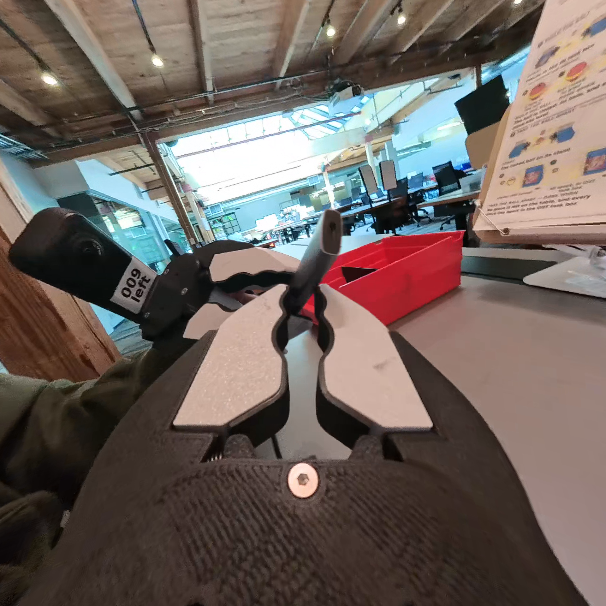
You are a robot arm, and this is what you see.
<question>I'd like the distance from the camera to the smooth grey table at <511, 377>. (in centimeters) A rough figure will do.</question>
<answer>Depth: 26 centimeters.</answer>
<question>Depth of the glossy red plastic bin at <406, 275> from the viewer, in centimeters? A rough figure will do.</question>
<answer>42 centimeters from the camera.</answer>
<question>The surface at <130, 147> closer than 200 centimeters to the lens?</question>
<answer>no</answer>
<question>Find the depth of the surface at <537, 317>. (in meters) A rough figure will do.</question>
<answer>It's roughly 0.34 meters from the lens.</answer>
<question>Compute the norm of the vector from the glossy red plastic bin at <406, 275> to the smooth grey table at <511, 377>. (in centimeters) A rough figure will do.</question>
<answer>Estimated: 20 centimeters.</answer>
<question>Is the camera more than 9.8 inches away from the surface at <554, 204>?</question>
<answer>yes</answer>
